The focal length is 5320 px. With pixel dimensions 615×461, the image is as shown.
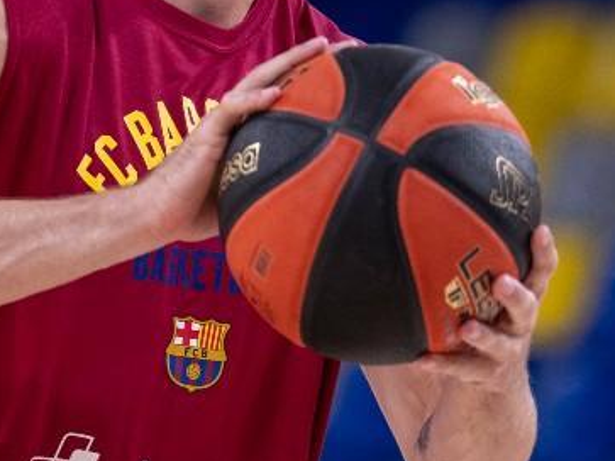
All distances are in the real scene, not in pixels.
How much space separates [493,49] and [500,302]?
50.5ft

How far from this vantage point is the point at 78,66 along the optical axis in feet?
19.3

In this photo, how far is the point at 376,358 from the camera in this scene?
5.40 metres

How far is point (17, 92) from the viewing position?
5.78 metres

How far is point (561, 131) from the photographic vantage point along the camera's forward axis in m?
19.8

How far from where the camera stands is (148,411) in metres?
5.84

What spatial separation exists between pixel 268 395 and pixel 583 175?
1329 centimetres

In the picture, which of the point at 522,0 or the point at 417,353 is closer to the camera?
the point at 417,353

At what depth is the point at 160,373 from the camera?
231 inches

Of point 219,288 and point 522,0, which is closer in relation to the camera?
point 219,288

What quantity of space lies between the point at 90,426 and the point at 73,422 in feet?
0.07

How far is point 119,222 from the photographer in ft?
17.1

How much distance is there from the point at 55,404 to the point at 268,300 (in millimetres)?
523

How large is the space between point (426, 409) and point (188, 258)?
1.74ft

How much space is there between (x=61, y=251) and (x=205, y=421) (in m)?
0.73

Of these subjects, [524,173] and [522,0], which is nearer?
[524,173]

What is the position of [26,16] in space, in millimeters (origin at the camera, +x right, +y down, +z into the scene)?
(-307, -234, 5791)

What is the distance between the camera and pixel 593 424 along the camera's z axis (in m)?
16.6

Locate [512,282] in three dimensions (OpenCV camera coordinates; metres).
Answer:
(0.20, 0.05, 5.33)

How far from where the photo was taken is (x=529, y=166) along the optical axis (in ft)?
18.1

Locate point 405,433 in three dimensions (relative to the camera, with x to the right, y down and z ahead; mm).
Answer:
(119, 245, 6445)
